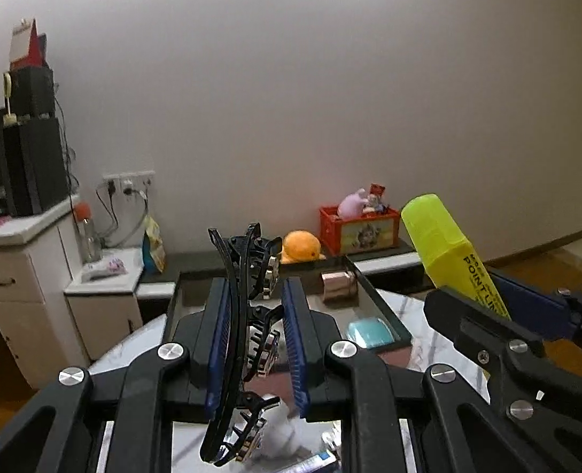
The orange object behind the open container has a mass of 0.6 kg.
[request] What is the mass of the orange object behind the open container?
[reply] 0.6 kg
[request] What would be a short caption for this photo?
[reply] Robot gripper above a cluttered white table
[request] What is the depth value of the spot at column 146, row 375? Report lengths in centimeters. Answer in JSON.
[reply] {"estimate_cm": 7}
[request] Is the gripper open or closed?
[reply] Open
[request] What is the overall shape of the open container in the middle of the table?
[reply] Rectangular
